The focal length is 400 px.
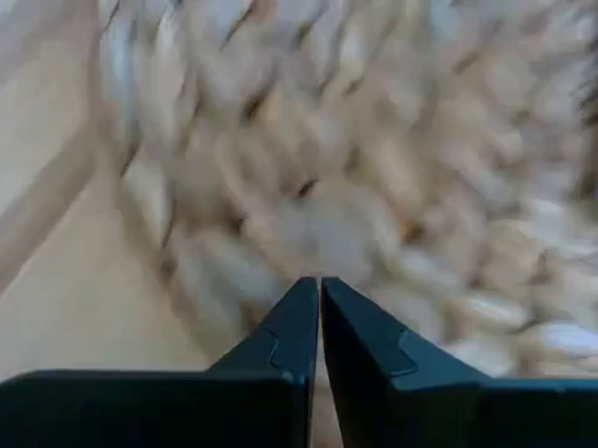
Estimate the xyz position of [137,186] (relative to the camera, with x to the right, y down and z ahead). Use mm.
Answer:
(-47, -11, 116)

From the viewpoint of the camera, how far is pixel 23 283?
0.107m

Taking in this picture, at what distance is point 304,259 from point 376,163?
4.1cm

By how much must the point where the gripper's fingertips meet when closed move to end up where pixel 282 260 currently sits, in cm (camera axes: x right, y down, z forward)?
(-1.1, -0.9, 1.1)

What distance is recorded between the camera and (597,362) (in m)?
0.140

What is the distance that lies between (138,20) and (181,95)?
3.0cm

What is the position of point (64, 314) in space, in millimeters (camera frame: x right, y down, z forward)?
(-65, 25, 108)

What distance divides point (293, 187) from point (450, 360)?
2.97 inches

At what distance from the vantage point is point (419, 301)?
0.418ft

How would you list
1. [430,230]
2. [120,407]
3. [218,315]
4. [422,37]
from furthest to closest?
[422,37]
[430,230]
[218,315]
[120,407]

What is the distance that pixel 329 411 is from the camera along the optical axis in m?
0.108

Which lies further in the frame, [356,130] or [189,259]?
[356,130]

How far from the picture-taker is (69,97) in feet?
0.402

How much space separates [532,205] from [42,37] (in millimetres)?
176

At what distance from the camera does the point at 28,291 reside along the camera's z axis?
0.107 m

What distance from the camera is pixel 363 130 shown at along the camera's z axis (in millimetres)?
138

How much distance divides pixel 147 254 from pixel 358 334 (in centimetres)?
7.0

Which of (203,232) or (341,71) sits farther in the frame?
(341,71)

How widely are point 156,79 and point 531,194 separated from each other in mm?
135

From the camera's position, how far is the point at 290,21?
14.4cm

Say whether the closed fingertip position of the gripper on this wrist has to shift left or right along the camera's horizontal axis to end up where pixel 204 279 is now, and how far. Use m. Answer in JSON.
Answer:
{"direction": "left", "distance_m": 0.032}

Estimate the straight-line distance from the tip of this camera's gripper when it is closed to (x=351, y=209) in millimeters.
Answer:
32

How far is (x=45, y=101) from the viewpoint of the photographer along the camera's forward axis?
0.121 meters

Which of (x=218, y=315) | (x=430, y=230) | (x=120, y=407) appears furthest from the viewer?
(x=430, y=230)

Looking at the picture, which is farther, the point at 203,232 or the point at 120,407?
the point at 203,232

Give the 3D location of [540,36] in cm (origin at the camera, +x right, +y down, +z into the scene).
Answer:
(10.0, -7.8, 17.2)

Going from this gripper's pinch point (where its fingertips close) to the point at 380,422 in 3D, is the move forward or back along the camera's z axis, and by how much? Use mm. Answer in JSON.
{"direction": "back", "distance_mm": 50}
